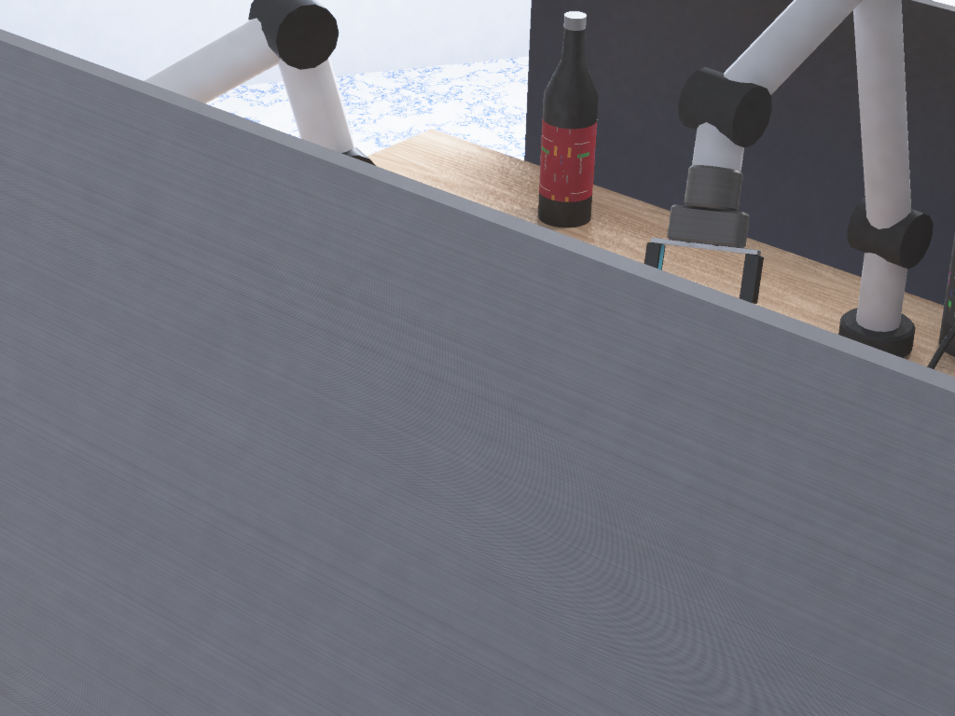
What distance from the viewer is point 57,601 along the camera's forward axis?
89.59 inches

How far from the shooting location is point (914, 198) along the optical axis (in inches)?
123.33

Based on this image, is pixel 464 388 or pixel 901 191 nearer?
pixel 464 388

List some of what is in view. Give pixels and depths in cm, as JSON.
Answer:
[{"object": "bottle", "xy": [569, 134], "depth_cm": 297.3}]

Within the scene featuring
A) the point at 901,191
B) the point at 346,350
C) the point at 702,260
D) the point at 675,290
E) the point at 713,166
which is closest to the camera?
the point at 675,290

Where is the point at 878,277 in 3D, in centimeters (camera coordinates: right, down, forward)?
(49.8, -10.0, 267.8)

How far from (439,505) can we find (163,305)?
343 mm

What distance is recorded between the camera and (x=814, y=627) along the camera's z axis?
5.271ft

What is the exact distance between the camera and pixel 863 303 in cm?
270.8

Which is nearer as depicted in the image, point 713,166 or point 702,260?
point 713,166

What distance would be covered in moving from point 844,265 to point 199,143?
5.252ft

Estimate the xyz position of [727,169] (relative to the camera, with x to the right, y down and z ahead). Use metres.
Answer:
(0.280, -0.211, 2.409)

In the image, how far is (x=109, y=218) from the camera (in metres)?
1.98

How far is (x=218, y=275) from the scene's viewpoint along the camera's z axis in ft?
6.27

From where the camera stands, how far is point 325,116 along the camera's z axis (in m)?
2.62

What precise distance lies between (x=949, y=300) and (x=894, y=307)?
0.246 feet

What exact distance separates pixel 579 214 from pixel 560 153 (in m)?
0.10

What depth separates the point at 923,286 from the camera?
3176mm
